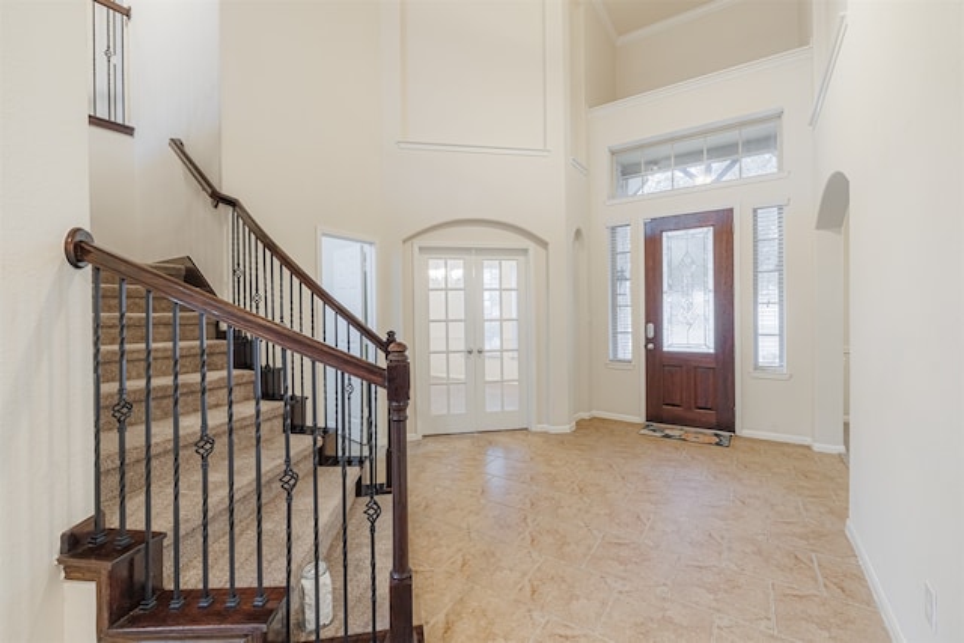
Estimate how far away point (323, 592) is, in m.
1.777
